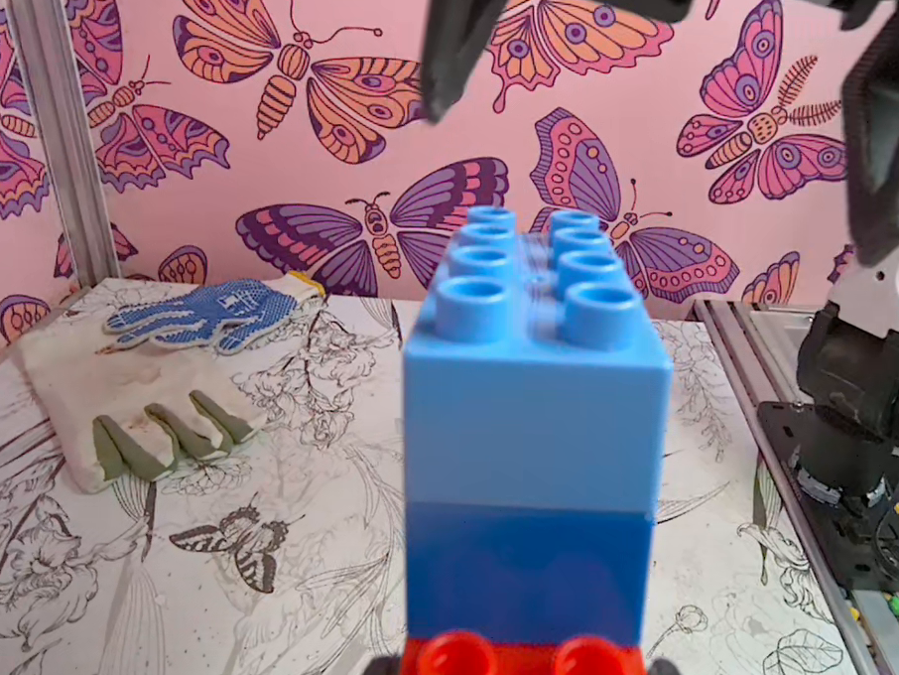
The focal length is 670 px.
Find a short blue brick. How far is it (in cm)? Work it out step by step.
Position in the image: (538, 377)
Edges: (405, 425), (664, 431)
Span in pixels = √((664 - 405)² + (431 - 425)²) = 259 px
Actual span ≈ 3.2 cm
Distance = focal length × actual span / span in pixels = 670 × 3.2 / 259 = 8.3 cm
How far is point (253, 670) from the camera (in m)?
0.390
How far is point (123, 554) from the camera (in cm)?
45.3
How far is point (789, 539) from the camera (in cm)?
50.6
